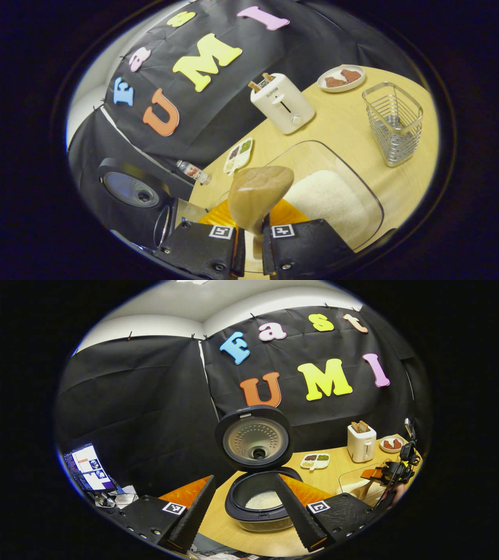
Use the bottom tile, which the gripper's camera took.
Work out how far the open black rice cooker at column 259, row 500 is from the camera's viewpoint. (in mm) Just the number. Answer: 350
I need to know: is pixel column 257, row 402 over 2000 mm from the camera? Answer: no
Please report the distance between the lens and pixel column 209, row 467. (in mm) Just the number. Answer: 945
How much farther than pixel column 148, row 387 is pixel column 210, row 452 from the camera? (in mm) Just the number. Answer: 346
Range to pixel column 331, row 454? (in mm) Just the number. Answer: 570
